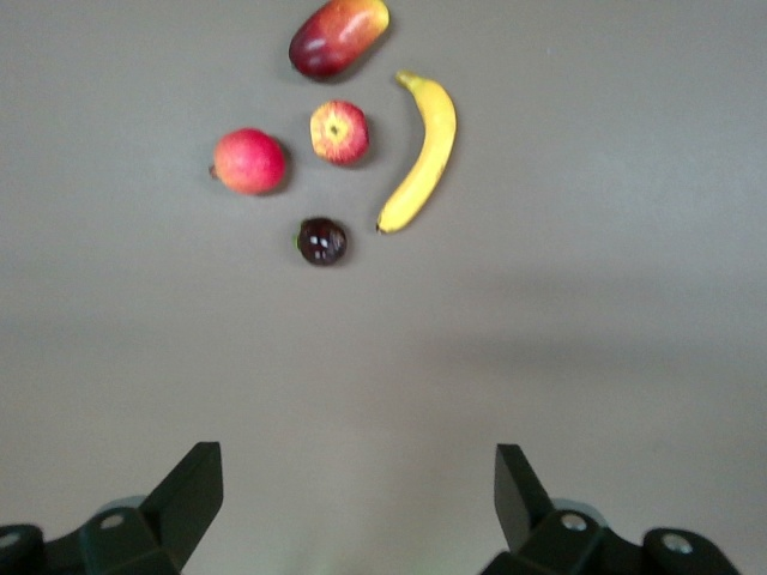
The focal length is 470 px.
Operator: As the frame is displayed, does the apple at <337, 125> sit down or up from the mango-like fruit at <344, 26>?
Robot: down
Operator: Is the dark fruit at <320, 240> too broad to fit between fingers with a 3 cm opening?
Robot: yes
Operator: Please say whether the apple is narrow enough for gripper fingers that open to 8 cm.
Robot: yes
